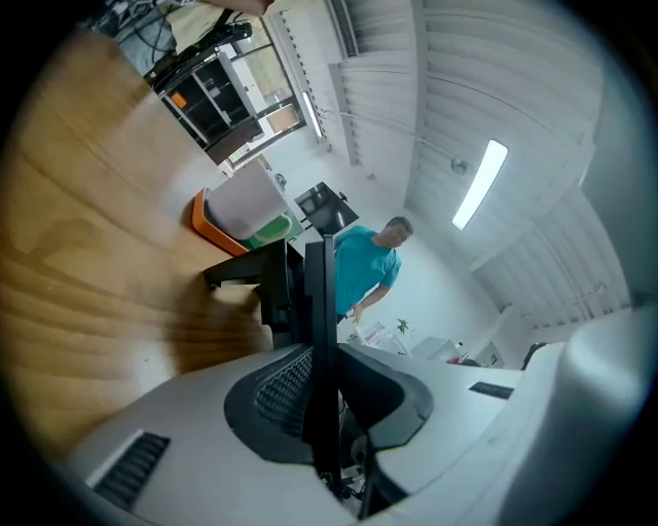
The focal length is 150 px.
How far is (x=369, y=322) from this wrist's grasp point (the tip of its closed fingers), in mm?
2736

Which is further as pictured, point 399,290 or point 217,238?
point 399,290

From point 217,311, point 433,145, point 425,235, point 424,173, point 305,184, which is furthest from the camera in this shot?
point 305,184

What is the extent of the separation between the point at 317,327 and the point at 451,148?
2.53 metres

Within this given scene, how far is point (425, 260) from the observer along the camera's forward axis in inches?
106.66

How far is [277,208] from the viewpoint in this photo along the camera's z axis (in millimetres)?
210

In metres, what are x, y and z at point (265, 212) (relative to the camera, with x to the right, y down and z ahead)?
(-0.090, -0.068, 0.206)

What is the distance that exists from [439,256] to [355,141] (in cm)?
310.9

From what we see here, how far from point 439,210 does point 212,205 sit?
10.144 ft

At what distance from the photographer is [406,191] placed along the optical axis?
272.5 centimetres

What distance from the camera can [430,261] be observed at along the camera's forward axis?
2.68m

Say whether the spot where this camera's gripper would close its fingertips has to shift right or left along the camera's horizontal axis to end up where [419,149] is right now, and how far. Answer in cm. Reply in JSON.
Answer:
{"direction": "right", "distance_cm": 135.5}

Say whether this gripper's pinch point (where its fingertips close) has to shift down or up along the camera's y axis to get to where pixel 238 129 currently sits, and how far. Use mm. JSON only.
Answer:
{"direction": "up", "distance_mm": 1419}

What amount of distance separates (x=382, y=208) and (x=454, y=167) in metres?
1.91

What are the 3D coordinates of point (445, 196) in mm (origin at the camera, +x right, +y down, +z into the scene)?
(1845, -999, 2015)

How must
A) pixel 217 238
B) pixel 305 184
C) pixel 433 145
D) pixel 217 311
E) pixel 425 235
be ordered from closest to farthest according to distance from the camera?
1. pixel 217 311
2. pixel 217 238
3. pixel 433 145
4. pixel 425 235
5. pixel 305 184

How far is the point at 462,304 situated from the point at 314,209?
3.77m

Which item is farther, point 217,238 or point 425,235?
point 425,235

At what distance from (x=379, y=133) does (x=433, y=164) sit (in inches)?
45.44

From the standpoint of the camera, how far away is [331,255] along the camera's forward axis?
112 millimetres

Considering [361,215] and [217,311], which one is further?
[361,215]

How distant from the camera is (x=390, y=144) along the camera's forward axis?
2.26m

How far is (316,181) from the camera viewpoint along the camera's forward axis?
3.93 meters

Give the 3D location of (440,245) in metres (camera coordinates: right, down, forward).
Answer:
(2.262, -0.298, 2.745)

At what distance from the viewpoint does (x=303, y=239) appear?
349.0 cm

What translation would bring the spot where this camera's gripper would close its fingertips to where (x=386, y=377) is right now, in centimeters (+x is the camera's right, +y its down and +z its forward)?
(1.7, 0.0, -5.3)

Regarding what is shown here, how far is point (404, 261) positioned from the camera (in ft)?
9.15
